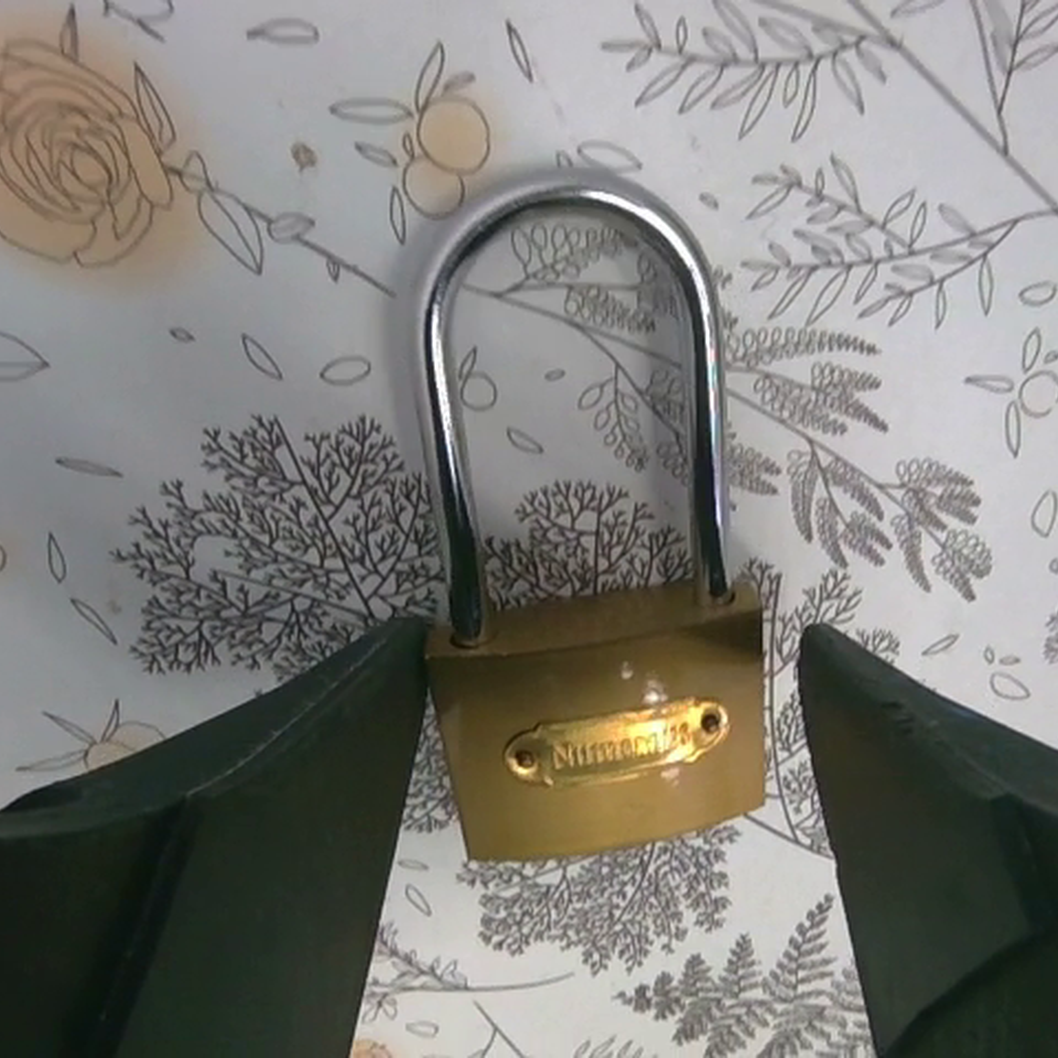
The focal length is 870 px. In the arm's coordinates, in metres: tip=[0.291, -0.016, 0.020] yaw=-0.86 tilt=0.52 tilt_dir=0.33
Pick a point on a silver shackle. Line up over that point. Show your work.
Silver shackle: pixel (563, 188)
Where the gripper would land: (609, 641)
Error right in the image ≈ -0.006 m
Error up in the image ≈ 0.073 m
Image right, in the arm's axes = (cos(yaw), sin(yaw)) = (cos(-0.86), sin(-0.86)) = (0.652, -0.758)
Image up, in the arm's axes = (-sin(yaw), cos(yaw)) = (0.758, 0.652)
Move = error right × image right + error up × image up = -0.006 × (0.652, -0.758) + 0.073 × (0.758, 0.652) = (0.051, 0.052) m
Goal = tip + move = (0.291, -0.016) + (0.051, 0.052) = (0.342, 0.036) m
Length of the move = √(0.051² + 0.052²) = 0.073 m
Already lined up (within 0.02 m)? 0.073 ≥ 0.02, so no
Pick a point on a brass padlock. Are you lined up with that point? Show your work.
Brass padlock: pixel (602, 726)
Where the gripper would land: (609, 641)
Error right in the image ≈ -0.004 m
Error up in the image ≈ -0.009 m
Image right, in the arm's axes = (cos(yaw), sin(yaw)) = (cos(-0.86), sin(-0.86)) = (0.652, -0.758)
Image up, in the arm's axes = (-sin(yaw), cos(yaw)) = (0.758, 0.652)
Move = error right × image right + error up × image up = -0.004 × (0.652, -0.758) + (-0.009) × (0.758, 0.652) = (-0.009, -0.003) m
Goal = tip + move = (0.291, -0.016) + (-0.009, -0.003) = (0.282, -0.019) m
Length of the move = √((-0.009)² + (-0.003)²) = 0.009 m
Lined up (within 0.02 m)? 0.009 < 0.02, so yes
